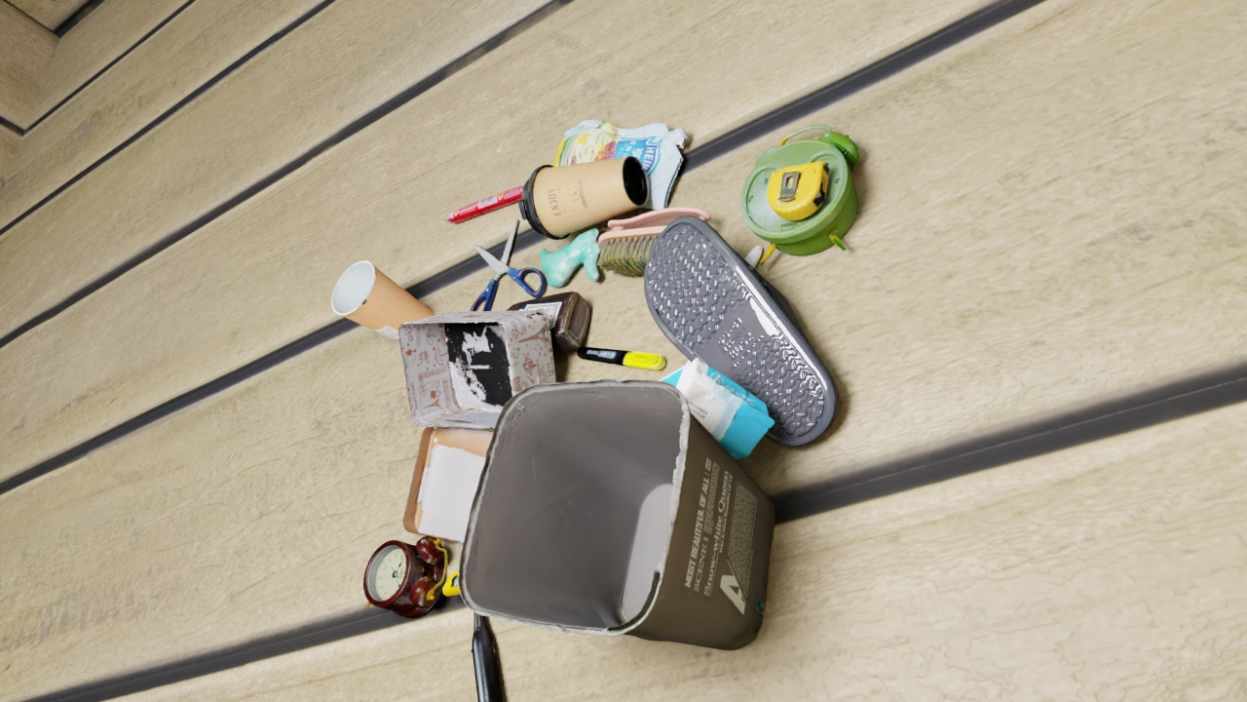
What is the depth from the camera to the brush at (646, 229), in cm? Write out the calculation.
Edges: (597, 244), (710, 217)
Actual size across the view ≈ 13.1 cm
Size in the image = √((710 − 597)² + (244 − 217)²) = 116 px
Focal length ≈ 890 px
Distance = focal length × actual size / size in the image = 890 × 13.1 / 116 = 100.5 cm
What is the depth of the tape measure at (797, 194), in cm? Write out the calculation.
Edges: (767, 190), (827, 190)
Actual size across the view ≈ 5.9 cm
Size in the image = 827 − 767 = 60 px
Distance = focal length × actual size / size in the image = 890 × 5.9 / 60 = 87.5 cm
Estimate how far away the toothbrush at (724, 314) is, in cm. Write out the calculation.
Edges: (722, 243), (722, 373)
Actual size across the view ≈ 13.7 cm
Size in the image = 373 − 243 = 130 px
Distance = focal length × actual size / size in the image = 890 × 13.7 / 130 = 93.8 cm
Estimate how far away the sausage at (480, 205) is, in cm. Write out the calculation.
Edges: (446, 220), (522, 192)
Actual size across the view ≈ 11.3 cm
Size in the image = √((522 − 446)² + (220 − 192)²) = 81 px
Distance = focal length × actual size / size in the image = 890 × 11.3 / 81 = 124.2 cm
